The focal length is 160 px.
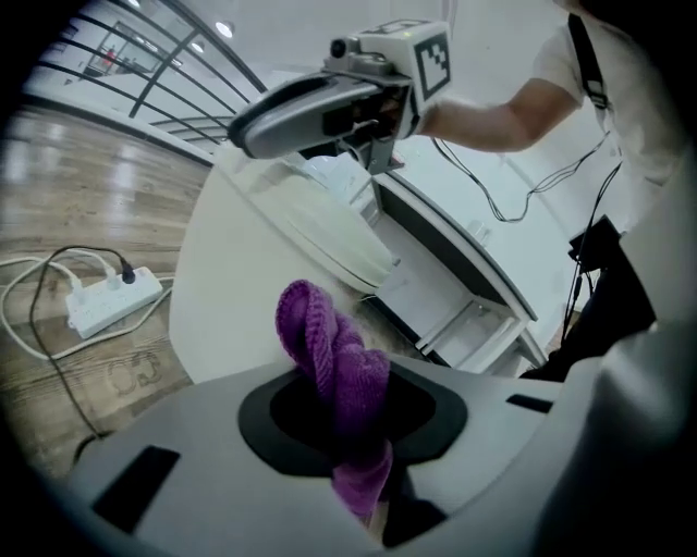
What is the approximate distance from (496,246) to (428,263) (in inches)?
23.01

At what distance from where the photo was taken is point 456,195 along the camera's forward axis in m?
1.220

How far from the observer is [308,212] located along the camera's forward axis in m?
0.116

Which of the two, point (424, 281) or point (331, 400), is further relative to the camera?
point (424, 281)

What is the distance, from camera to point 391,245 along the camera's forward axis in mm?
1464

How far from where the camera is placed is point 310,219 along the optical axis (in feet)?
0.384

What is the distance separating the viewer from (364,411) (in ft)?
0.200

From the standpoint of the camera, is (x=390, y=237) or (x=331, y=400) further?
(x=390, y=237)

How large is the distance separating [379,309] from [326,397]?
1523mm

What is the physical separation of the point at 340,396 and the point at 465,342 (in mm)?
1755

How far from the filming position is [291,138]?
0.290 ft

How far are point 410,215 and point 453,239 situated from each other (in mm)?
454

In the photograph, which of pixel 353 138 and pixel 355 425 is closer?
pixel 355 425

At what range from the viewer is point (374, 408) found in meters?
0.062

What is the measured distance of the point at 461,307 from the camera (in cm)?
130.7

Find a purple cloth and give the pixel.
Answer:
(332,371)

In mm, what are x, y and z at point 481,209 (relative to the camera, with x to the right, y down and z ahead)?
(1191, -570, 1175)

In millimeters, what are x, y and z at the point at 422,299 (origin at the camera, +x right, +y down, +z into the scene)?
(680, 244, 1430)
